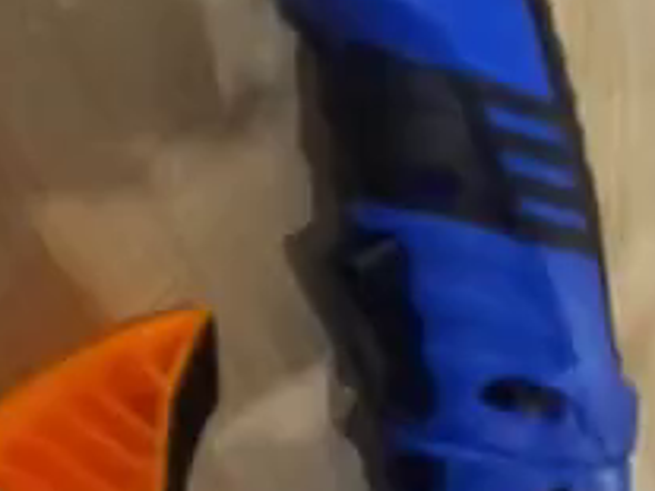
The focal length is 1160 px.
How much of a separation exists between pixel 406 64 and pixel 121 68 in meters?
0.046

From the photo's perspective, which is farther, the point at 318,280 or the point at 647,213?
the point at 647,213

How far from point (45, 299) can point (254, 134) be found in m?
0.045

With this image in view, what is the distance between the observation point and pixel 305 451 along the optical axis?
22.4 cm

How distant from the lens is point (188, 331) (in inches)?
7.46

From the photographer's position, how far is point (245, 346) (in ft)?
0.699

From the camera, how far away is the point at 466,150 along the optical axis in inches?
7.27

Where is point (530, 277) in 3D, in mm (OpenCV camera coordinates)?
(34, 5, 193)

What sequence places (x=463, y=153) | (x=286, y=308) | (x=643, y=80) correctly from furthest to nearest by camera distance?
(x=643, y=80)
(x=286, y=308)
(x=463, y=153)

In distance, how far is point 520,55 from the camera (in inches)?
7.37

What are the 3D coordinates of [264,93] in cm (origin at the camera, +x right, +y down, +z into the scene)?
(-1.1, -2.6, 20.4)

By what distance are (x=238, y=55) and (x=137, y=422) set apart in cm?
6.5

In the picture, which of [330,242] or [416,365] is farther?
[330,242]

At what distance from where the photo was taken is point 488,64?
0.600 ft

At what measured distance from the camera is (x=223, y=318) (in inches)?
8.25

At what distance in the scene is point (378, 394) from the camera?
20.4 centimetres

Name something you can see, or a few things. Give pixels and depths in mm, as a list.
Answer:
- blue screwdriver [463,270]: 190 mm

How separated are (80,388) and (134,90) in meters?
0.049
